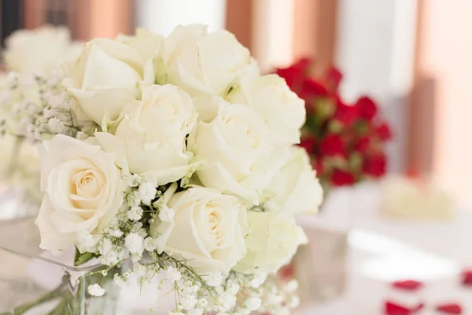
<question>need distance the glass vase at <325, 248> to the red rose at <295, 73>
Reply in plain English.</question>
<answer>The straight-line distance between the glass vase at <325, 248> and the red rose at <295, 73> is 10.2 in.</answer>
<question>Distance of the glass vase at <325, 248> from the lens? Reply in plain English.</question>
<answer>The distance from the camera to the glass vase at <325, 248> is 47.6 in.</answer>
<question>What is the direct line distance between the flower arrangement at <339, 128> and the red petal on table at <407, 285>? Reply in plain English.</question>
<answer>The actual distance between the flower arrangement at <339, 128> and the red petal on table at <407, 285> is close to 9.8 in.</answer>
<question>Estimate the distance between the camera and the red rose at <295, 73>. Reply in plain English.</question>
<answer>From the viewpoint of this photo, the red rose at <295, 73> is 51.2 in away.</answer>
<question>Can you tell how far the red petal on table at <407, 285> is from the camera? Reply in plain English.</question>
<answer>The red petal on table at <407, 285> sits 47.3 in from the camera.</answer>
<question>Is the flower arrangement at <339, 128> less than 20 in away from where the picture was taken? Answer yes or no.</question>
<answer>No</answer>
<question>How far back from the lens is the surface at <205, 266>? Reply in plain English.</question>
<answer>Seen from the camera, the surface at <205, 266> lies at a depth of 33.7 in.</answer>
